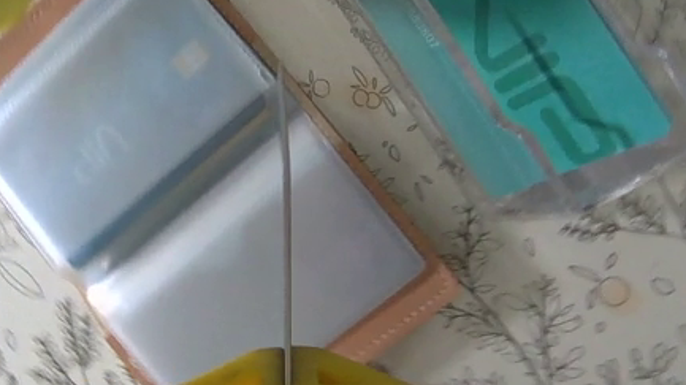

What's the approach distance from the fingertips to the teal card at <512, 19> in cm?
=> approximately 8.3 cm
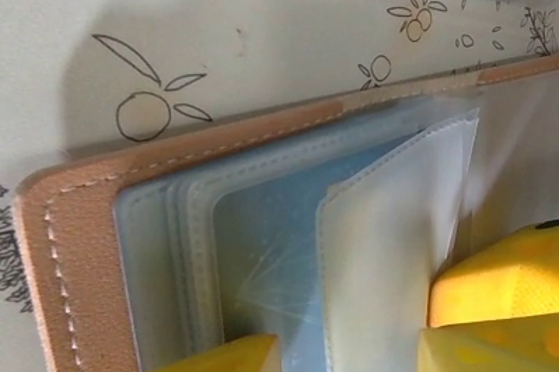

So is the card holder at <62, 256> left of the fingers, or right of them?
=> left
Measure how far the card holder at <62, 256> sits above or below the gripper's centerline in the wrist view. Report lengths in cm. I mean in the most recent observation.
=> up 2.7 cm
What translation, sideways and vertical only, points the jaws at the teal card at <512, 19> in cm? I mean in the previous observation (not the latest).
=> right 5.8 cm; up 3.4 cm
